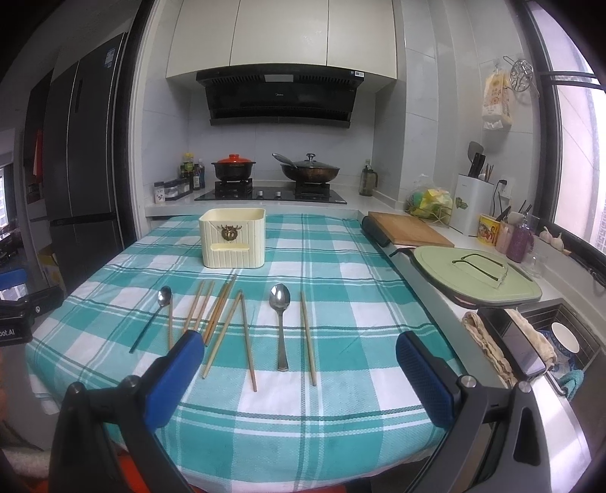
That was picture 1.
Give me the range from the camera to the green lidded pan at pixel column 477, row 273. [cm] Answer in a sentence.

Its depth is about 42.8 centimeters.

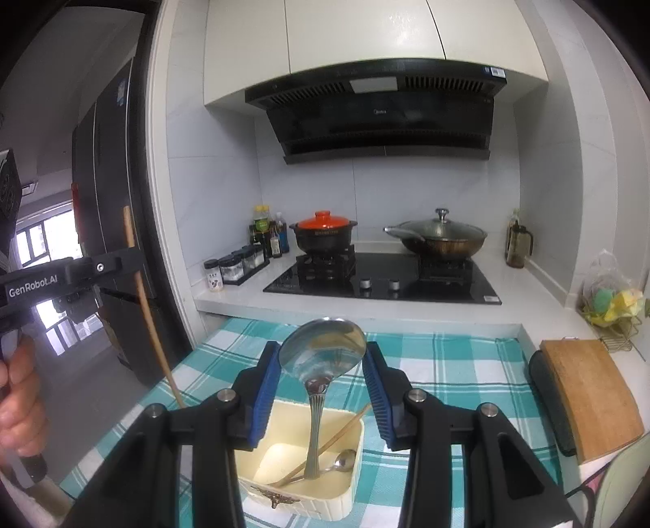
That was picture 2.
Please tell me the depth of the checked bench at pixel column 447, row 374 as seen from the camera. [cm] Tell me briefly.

45.3 centimeters from the camera.

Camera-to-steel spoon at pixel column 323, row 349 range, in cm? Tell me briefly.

10.5 centimeters.

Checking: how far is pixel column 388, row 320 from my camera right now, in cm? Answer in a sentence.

It's roughly 59.6 centimeters from the lens.

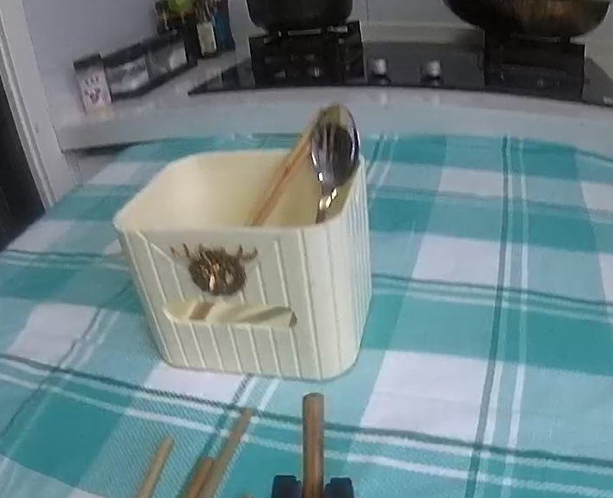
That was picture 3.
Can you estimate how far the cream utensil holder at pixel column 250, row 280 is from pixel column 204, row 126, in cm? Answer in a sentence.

That's roughly 55.1 centimeters.

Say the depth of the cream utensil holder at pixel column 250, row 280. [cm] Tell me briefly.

32.7 centimeters, roughly.

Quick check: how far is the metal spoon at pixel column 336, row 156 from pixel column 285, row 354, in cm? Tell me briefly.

roughly 14.8 centimeters

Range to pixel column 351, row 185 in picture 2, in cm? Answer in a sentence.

It's roughly 104.5 centimeters from the lens.

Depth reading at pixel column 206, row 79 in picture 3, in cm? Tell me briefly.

Roughly 100.1 centimeters from the viewpoint.

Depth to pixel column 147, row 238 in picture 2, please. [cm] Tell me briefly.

Somewhere near 69.0 centimeters.

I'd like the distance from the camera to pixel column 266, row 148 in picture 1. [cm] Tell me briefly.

Somewhere near 136.6 centimeters.

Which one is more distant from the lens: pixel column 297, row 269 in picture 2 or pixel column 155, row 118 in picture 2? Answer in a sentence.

Pixel column 297, row 269 in picture 2 sits farther back.

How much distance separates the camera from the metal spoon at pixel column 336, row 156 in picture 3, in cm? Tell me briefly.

38.4 centimeters or so.

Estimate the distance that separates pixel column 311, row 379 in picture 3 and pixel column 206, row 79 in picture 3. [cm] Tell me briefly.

About 79.5 centimeters.

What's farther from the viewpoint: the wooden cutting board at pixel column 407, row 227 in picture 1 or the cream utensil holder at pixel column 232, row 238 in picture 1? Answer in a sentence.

I think the wooden cutting board.

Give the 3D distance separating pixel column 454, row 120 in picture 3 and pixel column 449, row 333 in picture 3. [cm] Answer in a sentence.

I get 40.3 centimeters.

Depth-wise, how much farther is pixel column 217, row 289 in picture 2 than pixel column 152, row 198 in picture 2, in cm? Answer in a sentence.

Depth difference is 21.5 centimeters.

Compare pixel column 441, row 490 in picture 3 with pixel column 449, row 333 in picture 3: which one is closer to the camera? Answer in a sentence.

Pixel column 441, row 490 in picture 3 sits closer.

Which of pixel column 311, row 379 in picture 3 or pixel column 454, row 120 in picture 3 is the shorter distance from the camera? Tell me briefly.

Pixel column 311, row 379 in picture 3, I think.

